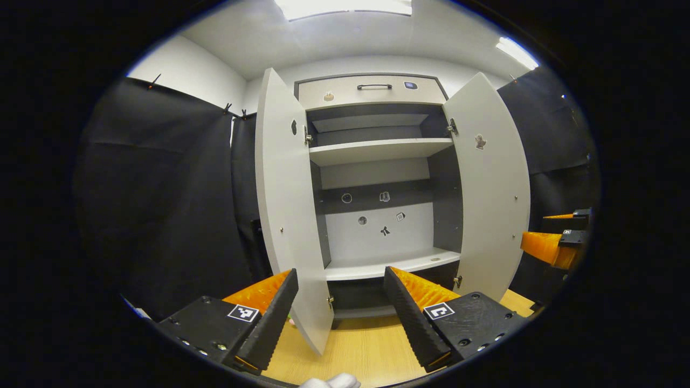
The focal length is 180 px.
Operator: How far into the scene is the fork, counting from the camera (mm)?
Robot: This photo doesn't show any fork.
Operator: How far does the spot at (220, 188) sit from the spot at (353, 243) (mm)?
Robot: 391 mm
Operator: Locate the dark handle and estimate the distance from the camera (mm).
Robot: (374, 86), 204 mm
